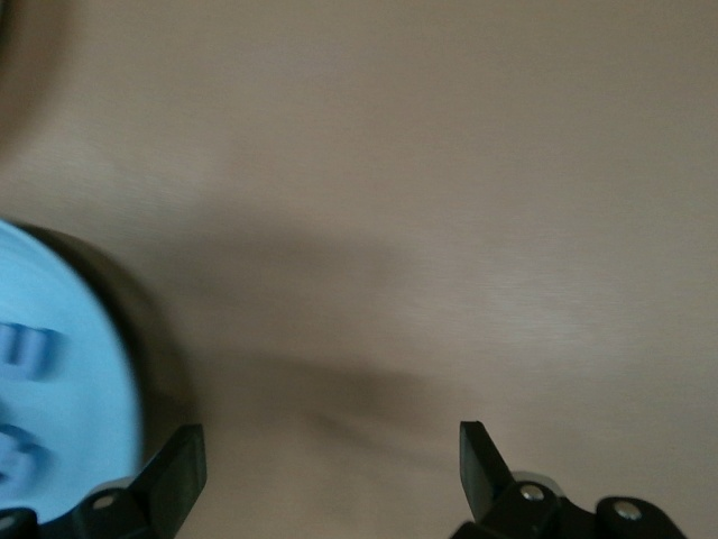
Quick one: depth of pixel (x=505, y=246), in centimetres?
The camera is 20.0 centimetres from pixel (x=505, y=246).
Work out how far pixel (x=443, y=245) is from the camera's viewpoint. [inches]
7.9 inches or so.
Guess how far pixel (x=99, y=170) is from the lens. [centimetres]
It's 20.2 centimetres away.
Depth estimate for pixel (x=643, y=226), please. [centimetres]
Its depth is about 20.0 centimetres.
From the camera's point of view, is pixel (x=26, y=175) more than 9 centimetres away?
yes
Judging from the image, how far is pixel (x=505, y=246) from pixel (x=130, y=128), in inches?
Looks like 7.2 inches.
